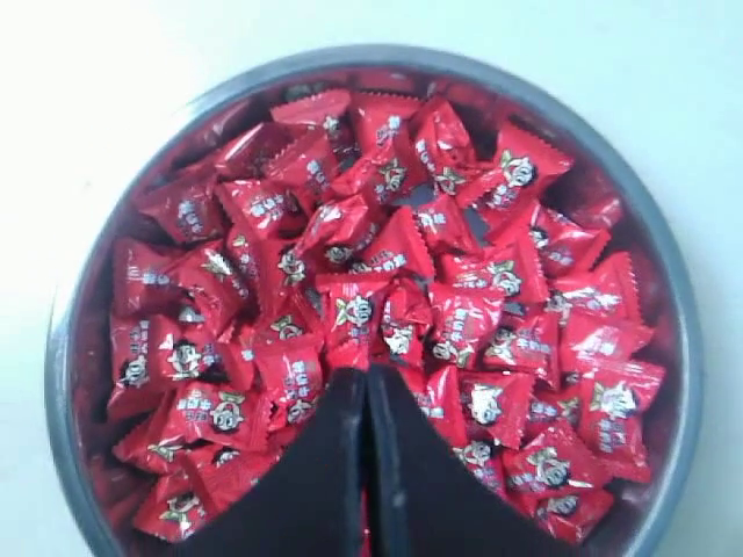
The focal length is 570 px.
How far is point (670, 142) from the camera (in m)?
0.25
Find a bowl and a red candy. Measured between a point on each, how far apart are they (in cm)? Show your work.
Bowl: at (483, 93), depth ≈ 21.9 cm
Red candy: at (493, 397), depth ≈ 22.2 cm
Gap across the image ≈ 11.7 cm
Depth gap = 22.2 - 21.9 = 0.3 cm
Total distance = √(gap across the image² + depth gap²) = √(11.7² + 0.3²) = 11.7 cm
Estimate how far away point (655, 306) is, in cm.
21.4
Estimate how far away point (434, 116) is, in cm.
22.9
